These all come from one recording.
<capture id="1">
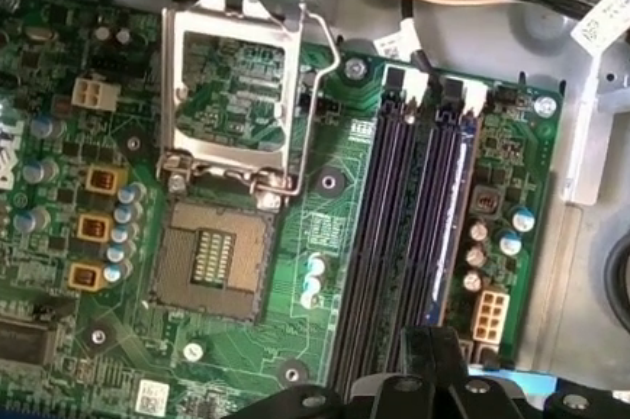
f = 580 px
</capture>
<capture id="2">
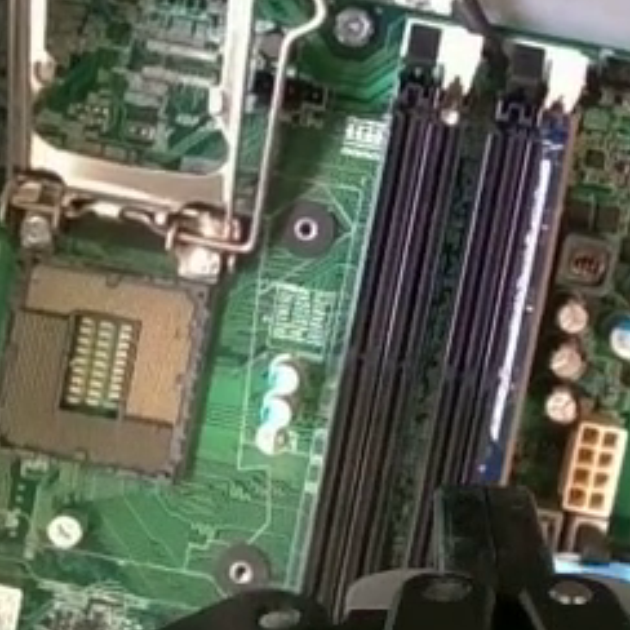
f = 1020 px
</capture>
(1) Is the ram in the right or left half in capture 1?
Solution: right
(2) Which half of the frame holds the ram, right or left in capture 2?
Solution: right
